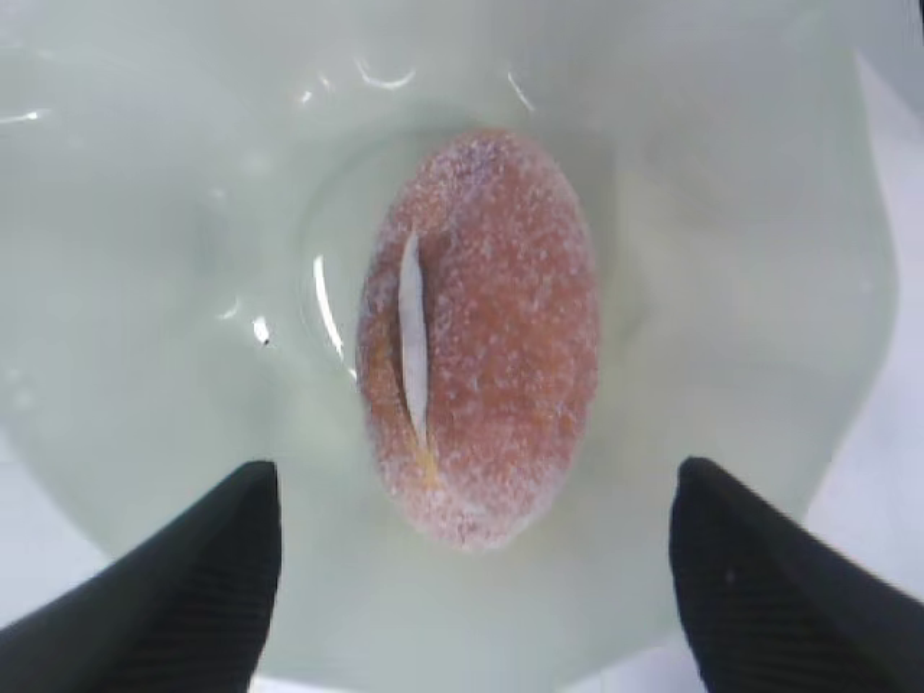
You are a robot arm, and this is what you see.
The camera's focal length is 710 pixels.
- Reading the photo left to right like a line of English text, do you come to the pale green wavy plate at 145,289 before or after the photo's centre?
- before
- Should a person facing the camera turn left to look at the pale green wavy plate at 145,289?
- no
